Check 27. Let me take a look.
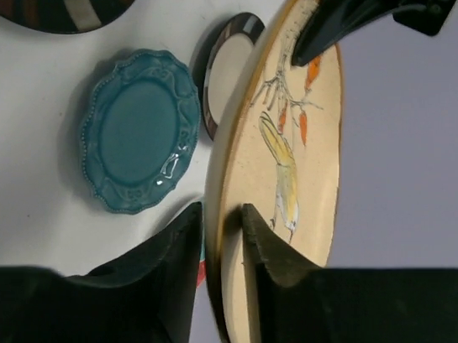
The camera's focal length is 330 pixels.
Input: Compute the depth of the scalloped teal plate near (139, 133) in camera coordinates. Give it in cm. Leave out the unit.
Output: 41
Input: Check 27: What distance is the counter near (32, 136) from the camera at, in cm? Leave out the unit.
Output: 31
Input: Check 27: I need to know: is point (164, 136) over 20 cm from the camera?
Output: Yes
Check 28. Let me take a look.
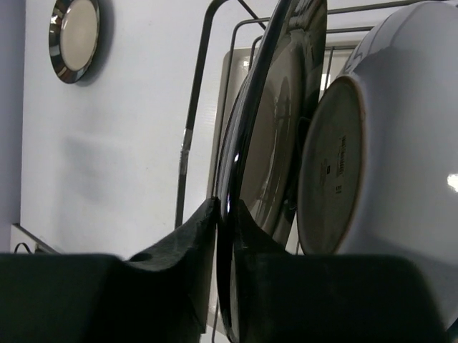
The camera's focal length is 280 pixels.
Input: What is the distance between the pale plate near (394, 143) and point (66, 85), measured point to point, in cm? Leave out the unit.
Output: 77
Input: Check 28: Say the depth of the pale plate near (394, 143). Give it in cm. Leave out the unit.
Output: 12
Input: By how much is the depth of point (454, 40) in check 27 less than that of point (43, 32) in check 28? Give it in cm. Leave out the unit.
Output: 17
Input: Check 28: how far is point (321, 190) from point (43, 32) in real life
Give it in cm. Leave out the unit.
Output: 89
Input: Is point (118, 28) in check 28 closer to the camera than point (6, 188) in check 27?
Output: No
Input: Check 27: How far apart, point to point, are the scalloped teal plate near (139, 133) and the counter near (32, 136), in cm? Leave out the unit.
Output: 13
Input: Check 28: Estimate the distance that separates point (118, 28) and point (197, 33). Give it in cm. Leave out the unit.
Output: 22
